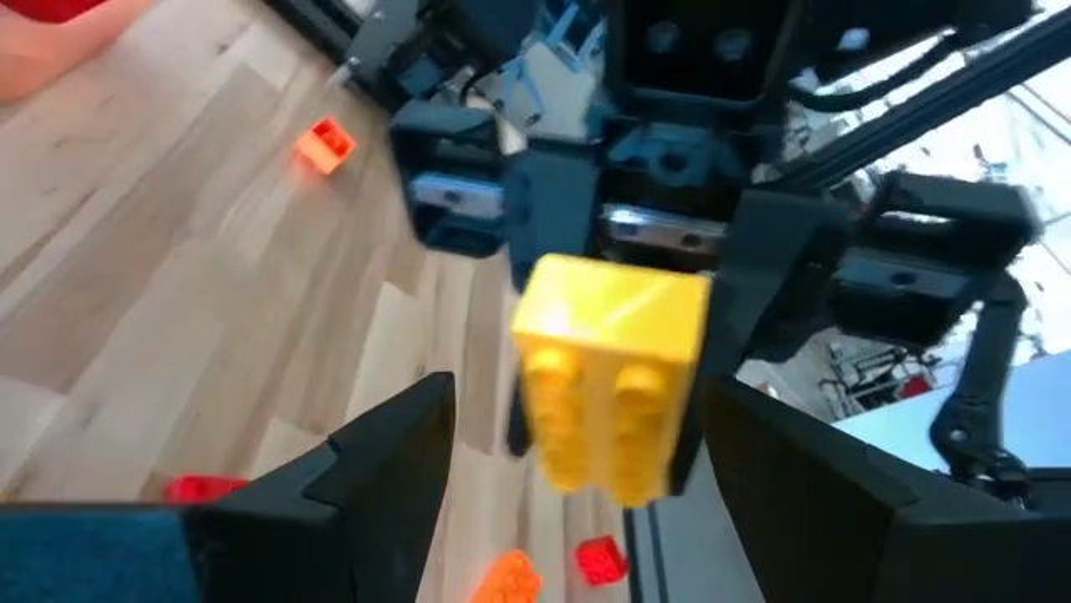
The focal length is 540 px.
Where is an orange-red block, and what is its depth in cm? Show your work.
Location: (325, 144)
Edges: (309, 162), (341, 130)
Span in the image = √((341 - 309)² + (162 - 130)²) = 45 px
Physical span ≈ 3.7 cm
Distance from the camera = focal length × physical span / span in the image = 540 × 3.7 / 45 = 44.4 cm
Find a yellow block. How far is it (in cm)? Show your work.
Location: (608, 327)
Edges: (520, 369), (688, 395)
Span in the image = √((688 - 520)² + (395 - 369)²) = 170 px
Physical span ≈ 3.5 cm
Distance from the camera = focal length × physical span / span in the image = 540 × 3.5 / 170 = 11.1 cm
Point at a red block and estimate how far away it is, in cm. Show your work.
Location: (599, 560)
Edges: (579, 566), (621, 556)
Span in the image = √((621 - 579)² + (566 - 556)²) = 43 px
Physical span ≈ 3.7 cm
Distance from the camera = focal length × physical span / span in the image = 540 × 3.7 / 43 = 46.5 cm
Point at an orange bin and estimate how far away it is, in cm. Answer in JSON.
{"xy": [57, 32], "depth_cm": 25.1}
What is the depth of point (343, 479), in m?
0.063
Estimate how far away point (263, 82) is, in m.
0.424
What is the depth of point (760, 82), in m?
0.186
